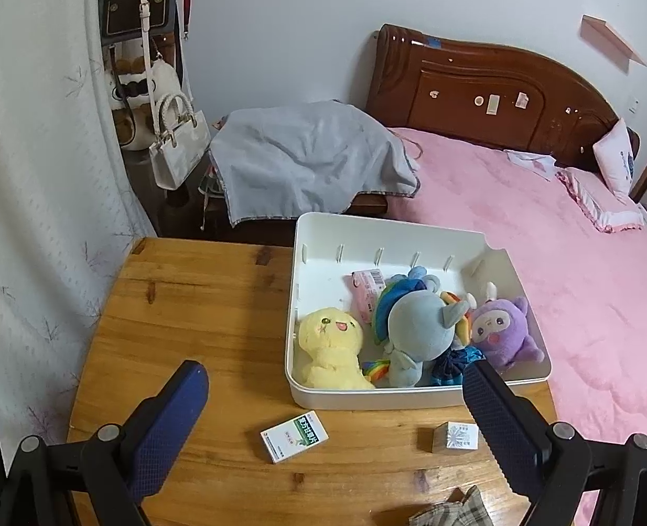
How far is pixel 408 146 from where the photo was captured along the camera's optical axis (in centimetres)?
98.5

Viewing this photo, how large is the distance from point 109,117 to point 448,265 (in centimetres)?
76.5

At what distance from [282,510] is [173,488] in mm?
118

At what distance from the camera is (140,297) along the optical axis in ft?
1.32

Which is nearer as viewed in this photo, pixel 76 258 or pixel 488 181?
pixel 76 258

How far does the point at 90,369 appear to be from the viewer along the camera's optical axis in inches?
12.64

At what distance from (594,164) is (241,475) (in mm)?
2008

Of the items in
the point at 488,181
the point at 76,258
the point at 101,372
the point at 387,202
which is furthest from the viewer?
the point at 488,181

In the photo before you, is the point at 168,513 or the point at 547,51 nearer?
the point at 168,513

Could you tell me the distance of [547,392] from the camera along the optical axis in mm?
369

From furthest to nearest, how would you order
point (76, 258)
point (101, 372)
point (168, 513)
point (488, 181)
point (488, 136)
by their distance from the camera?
point (488, 136) → point (488, 181) → point (76, 258) → point (101, 372) → point (168, 513)

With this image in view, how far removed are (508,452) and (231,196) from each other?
2.530ft

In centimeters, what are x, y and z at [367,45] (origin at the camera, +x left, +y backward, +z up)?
(-14.8, -94.3, 77.0)

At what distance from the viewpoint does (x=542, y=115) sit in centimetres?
105.8

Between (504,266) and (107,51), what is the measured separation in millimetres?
973

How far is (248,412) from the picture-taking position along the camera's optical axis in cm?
32.5

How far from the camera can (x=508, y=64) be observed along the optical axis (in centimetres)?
91.0

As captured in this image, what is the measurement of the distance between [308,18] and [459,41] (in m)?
0.55

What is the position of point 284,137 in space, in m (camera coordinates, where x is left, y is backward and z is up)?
(0.107, -0.826, 0.341)

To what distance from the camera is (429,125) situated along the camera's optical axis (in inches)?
42.51

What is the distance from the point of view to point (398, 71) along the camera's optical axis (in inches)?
36.55

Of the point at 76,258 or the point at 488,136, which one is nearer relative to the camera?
the point at 76,258

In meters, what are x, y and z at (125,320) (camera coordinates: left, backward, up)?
(0.273, -0.377, -0.077)
